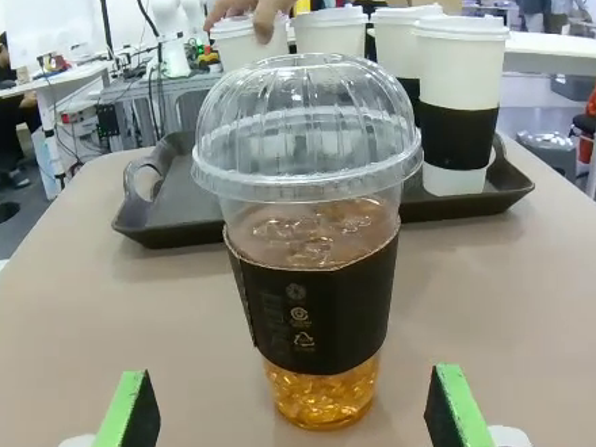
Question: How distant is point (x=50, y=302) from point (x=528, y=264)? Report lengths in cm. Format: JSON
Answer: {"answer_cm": 38.3}

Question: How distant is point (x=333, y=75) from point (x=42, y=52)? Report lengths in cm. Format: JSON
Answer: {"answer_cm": 216.7}

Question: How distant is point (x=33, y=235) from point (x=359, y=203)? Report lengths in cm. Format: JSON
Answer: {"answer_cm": 43.2}

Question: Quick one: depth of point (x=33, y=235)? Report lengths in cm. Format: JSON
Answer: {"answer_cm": 47.5}

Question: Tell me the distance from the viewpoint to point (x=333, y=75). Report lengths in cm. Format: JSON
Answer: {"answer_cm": 16.9}

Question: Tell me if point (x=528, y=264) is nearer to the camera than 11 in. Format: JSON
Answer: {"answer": false}

